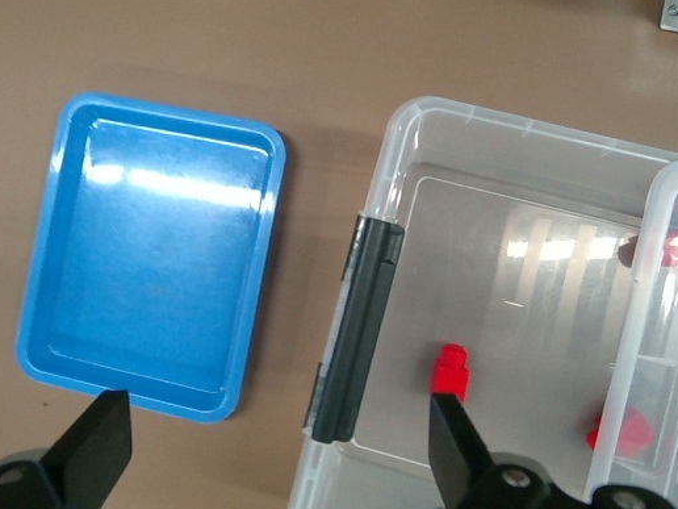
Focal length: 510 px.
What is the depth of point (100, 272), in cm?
59.0
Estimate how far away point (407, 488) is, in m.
0.552
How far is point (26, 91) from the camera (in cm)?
60.3
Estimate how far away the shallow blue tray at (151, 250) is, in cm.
58.1
